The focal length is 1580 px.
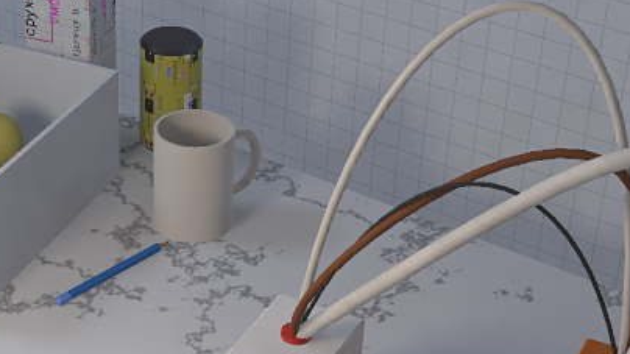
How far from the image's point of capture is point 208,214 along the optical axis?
151.6cm

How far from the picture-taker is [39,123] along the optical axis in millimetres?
1633

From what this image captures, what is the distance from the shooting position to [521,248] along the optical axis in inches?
73.77

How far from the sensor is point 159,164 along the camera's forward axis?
1502mm

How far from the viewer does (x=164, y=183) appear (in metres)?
1.506

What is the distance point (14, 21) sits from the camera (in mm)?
2196

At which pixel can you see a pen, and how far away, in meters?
[109,273], 1.461 meters

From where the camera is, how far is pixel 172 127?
5.049 ft

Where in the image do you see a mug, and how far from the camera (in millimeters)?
(197,173), 1489 millimeters

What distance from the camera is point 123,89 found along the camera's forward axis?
213.2cm
